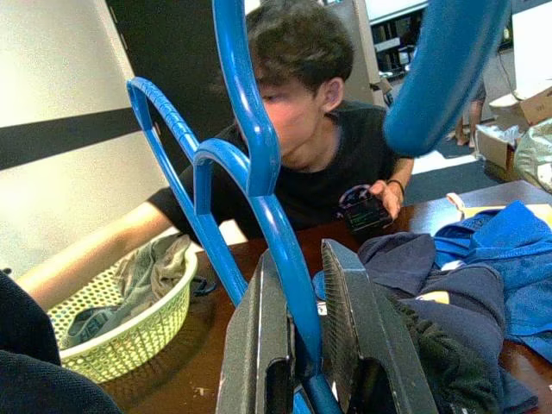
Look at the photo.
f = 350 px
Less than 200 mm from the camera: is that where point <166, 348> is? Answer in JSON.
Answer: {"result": false}
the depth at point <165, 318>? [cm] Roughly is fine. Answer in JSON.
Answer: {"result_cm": 49}
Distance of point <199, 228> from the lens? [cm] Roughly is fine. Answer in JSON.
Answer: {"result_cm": 15}
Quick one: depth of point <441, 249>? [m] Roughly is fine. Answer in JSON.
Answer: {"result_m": 0.47}
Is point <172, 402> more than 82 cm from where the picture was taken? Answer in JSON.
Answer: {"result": false}
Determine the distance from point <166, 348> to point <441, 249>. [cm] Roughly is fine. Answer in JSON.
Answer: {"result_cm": 42}
